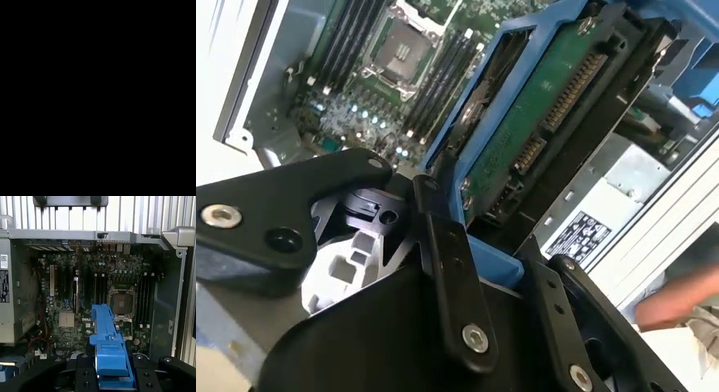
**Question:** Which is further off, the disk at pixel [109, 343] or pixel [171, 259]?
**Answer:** Pixel [171, 259] is further.

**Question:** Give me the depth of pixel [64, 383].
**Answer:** The camera is 10.3 centimeters from pixel [64, 383].

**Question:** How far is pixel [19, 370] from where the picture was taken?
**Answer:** 35.2 centimeters, roughly.

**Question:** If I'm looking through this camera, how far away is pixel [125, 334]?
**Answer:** That's 48.7 centimeters.

